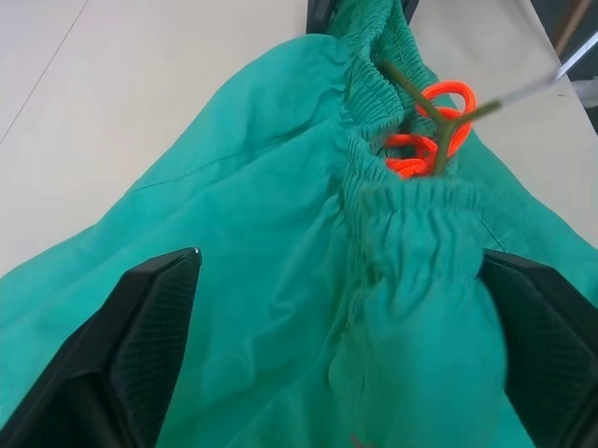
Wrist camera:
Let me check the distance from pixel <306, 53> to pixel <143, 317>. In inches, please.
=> About 5.8 inches.
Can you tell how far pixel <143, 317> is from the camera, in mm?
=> About 68 millimeters.
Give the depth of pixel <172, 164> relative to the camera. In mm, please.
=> About 165 millimeters.
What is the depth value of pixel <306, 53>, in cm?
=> About 17.4 centimeters.
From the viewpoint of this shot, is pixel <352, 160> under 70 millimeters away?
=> No.
